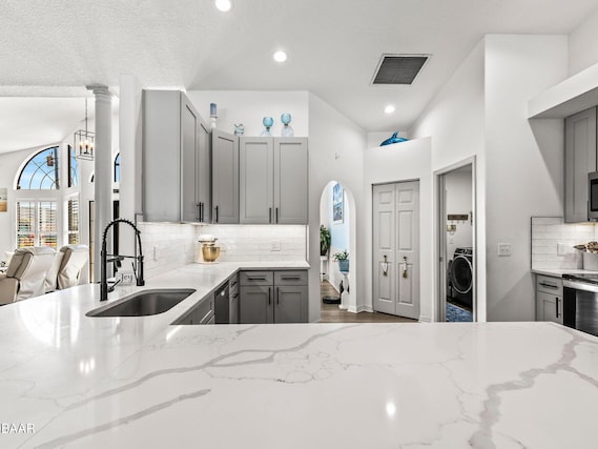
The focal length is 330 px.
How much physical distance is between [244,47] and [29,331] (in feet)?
9.94

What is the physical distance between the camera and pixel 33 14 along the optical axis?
2.55 metres

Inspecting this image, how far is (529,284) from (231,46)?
357 cm

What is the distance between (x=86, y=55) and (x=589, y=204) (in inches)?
186

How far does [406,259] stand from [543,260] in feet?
6.20

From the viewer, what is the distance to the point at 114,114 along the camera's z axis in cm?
628

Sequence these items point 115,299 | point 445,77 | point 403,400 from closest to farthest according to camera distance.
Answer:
point 403,400
point 115,299
point 445,77

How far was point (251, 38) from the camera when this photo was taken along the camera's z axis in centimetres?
314

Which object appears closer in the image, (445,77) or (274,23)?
(274,23)

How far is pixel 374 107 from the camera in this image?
477 cm

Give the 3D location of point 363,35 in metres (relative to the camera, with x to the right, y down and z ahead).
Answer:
(0.59, -1.76, 3.13)

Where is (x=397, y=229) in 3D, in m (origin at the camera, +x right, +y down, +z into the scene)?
(1.45, 0.08, 4.98)

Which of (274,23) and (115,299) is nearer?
(115,299)

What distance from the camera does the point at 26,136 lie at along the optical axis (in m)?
7.04

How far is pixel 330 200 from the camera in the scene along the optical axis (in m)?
8.35

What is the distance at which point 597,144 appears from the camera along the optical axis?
2.82 m

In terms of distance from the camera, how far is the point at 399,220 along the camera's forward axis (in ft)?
16.3

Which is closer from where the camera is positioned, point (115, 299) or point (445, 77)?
point (115, 299)

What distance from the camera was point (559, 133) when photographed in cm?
315

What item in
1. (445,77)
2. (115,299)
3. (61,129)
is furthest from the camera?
(61,129)

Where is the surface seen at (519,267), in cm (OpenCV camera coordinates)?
(201, 39, 313)

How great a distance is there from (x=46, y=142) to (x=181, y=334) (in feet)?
30.1

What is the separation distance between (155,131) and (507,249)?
127 inches
